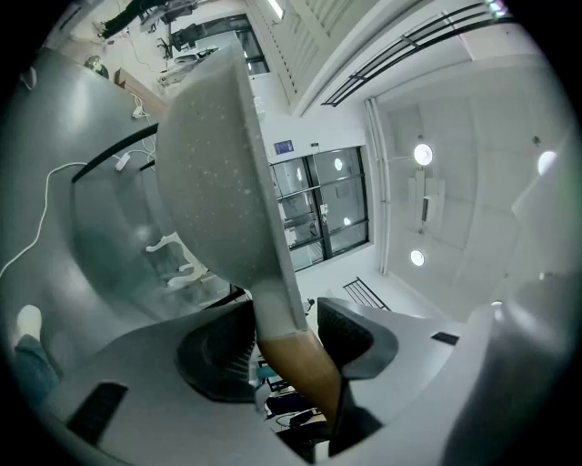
[request] camera to point (302, 195) distance pls
Use feet. Tell me briefly.
[reply] Along the camera's viewing axis, point (302, 195) is 11.3ft out.
[request] Is point (352, 227) more than 33ft from where the picture was taken? Answer yes or no.
[reply] No.
[request] What depth does the camera see point (378, 245) at? Use feet. Answer in a sentence.
[reply] Seen from the camera, point (378, 245) lies at a depth of 13.9ft.
[request] What's the distance from my viewpoint to point (377, 286)? Use feet. Tell me briefly.
[reply] The picture puts point (377, 286) at a depth of 13.5ft.
